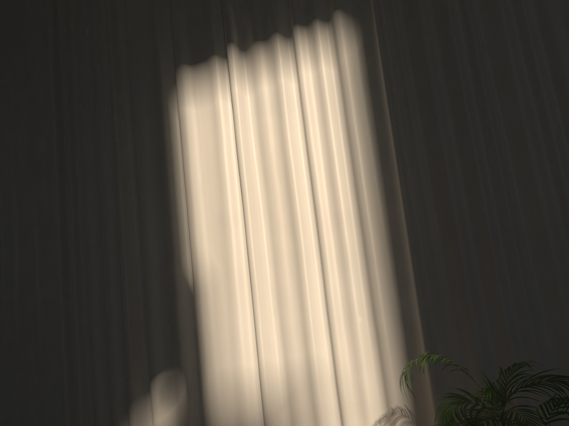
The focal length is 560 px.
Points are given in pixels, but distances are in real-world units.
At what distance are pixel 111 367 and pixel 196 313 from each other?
41.6 inches

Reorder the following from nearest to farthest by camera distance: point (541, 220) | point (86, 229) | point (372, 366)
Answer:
point (541, 220) < point (372, 366) < point (86, 229)

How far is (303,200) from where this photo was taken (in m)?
4.84

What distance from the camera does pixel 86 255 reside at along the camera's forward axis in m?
5.60

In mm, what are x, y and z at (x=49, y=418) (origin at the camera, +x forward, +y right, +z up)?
(5380, -2335, -2033)

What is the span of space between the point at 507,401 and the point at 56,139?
510cm

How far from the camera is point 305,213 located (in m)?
4.81

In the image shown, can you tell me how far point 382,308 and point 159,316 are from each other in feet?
6.92

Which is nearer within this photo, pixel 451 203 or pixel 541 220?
pixel 541 220

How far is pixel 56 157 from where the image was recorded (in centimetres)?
602

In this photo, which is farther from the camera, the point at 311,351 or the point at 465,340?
the point at 311,351

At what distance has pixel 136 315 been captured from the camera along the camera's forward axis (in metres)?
5.27

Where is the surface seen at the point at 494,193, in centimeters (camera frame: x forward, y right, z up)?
(417, 156, 14)

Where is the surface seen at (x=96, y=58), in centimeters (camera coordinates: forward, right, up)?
(610, -193, 157)

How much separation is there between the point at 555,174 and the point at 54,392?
4921mm

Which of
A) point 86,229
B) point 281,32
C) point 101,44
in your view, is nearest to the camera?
point 281,32

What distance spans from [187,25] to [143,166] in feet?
4.72

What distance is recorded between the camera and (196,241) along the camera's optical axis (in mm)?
5095

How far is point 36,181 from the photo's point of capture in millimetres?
6114

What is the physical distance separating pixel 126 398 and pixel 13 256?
2.12 metres

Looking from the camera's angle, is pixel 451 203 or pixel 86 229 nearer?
pixel 451 203

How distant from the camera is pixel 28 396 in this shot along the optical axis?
18.2ft

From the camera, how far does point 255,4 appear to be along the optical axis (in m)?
5.46
